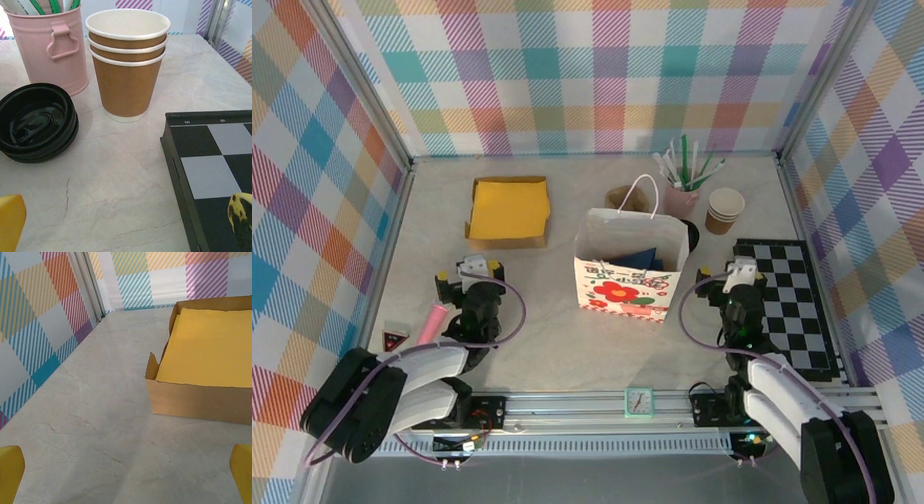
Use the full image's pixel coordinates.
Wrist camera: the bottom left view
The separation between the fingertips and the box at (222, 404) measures 148 millimetres.
